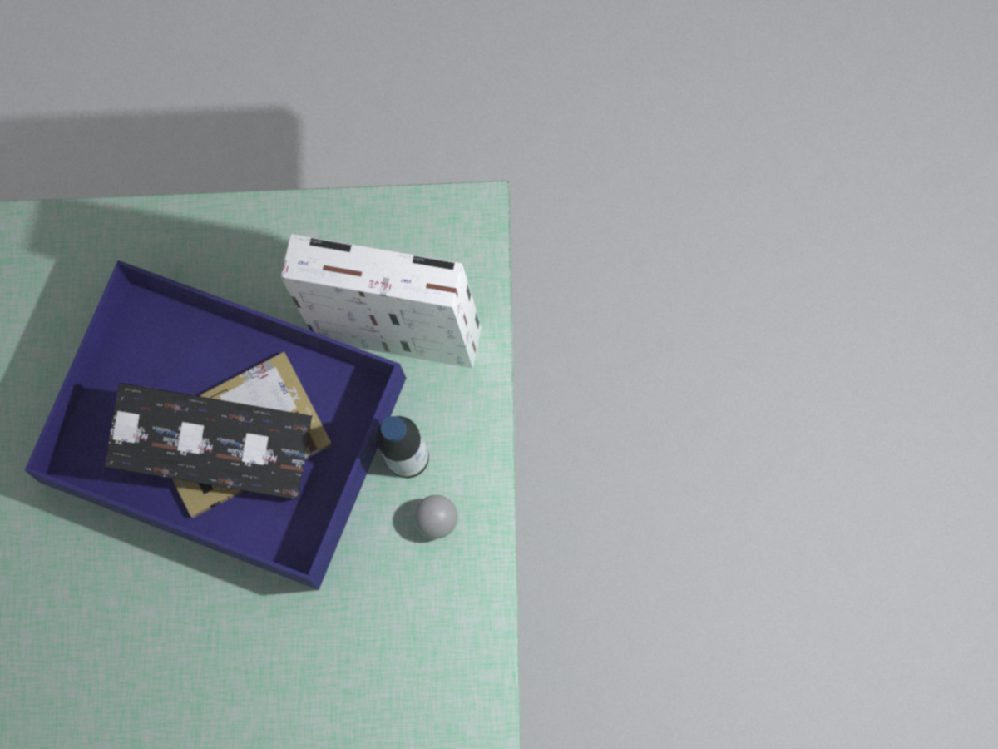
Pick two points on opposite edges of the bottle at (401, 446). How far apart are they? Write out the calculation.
Actual size ≈ 5.3 cm
Opposite edges: (383, 456), (421, 437)
Size in pixels = √((421 - 383)² + (456 - 437)²) = 42 px
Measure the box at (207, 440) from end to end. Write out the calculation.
Actual size ≈ 25.0 cm
Opposite edges: (111, 424), (305, 457)
Size in pixels = √((305 - 111)² + (457 - 424)²) = 197 px
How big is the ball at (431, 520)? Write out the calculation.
Actual size ≈ 5.6 cm
Opposite edges: (420, 532), (451, 501)
Size in pixels = √((451 - 420)² + (532 - 501)²) = 44 px
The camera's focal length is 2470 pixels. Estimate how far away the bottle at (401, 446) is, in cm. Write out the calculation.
Distance from the camera = focal length · actual size / size in pixels = 2470 · 5.3 / 42 = 311.7 cm
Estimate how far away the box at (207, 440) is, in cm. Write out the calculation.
Distance from the camera = focal length · actual size / size in pixels = 2470 · 25.0 / 197 = 313.5 cm
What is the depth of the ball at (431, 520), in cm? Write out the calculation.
Distance from the camera = focal length · actual size / size in pixels = 2470 · 5.6 / 44 = 314.4 cm
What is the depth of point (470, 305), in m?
3.099
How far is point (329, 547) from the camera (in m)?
3.141
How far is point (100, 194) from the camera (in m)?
4.044
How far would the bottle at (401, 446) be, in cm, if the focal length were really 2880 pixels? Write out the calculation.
Distance from the camera = focal length · actual size / size in pixels = 2880 · 5.3 / 42 = 363.4 cm
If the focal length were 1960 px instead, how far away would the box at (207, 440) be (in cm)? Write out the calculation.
Distance from the camera = focal length · actual size / size in pixels = 1960 · 25.0 / 197 = 248.7 cm
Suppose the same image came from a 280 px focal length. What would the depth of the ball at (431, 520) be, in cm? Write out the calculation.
Distance from the camera = focal length · actual size / size in pixels = 280 · 5.6 / 44 = 35.6 cm
